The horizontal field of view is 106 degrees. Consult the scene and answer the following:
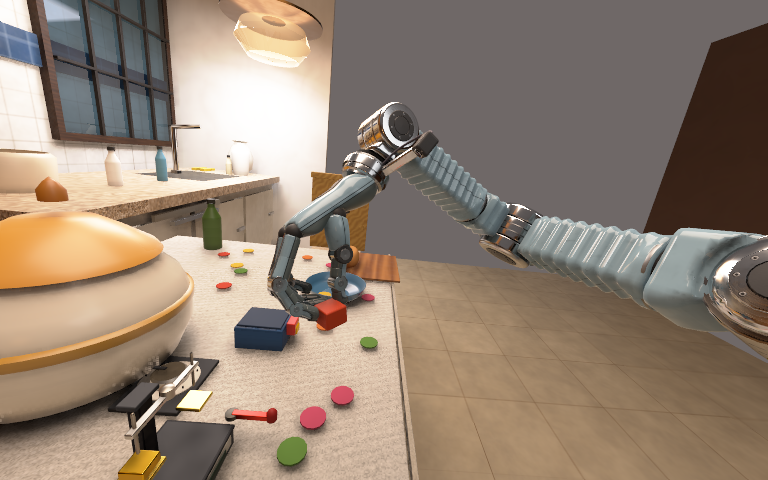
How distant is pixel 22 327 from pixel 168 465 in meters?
0.306

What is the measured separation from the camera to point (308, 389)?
2.085 feet

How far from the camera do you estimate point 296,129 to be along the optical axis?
3444 mm

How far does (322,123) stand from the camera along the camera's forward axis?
3.431 metres

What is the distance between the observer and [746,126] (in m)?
2.982

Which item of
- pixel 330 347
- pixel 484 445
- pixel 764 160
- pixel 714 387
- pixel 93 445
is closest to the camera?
pixel 93 445

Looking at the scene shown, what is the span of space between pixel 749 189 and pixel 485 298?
9.363ft

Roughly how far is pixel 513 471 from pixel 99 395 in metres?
1.523

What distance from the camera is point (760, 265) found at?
0.751 feet

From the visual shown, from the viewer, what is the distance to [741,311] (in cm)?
22.9

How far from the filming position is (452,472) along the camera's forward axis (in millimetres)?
1249

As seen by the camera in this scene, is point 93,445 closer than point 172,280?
Yes

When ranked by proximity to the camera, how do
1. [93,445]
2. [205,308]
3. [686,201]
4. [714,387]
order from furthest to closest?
[686,201] → [714,387] → [205,308] → [93,445]

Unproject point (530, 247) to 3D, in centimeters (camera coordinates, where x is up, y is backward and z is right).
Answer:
(-1.1, -44.1, 22.4)

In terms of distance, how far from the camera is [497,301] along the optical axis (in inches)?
116.57

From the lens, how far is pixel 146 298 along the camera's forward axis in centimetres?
56.1

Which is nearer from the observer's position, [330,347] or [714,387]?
[330,347]

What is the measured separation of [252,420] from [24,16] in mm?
3109

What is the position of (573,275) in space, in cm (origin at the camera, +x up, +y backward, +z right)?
(-5.0, -40.8, 26.7)

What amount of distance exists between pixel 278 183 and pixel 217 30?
1.721 metres

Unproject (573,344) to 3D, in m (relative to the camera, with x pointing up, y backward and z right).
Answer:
(-0.845, -2.337, 1.533)

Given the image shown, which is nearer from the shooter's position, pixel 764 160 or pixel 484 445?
pixel 484 445

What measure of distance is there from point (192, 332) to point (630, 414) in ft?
7.486
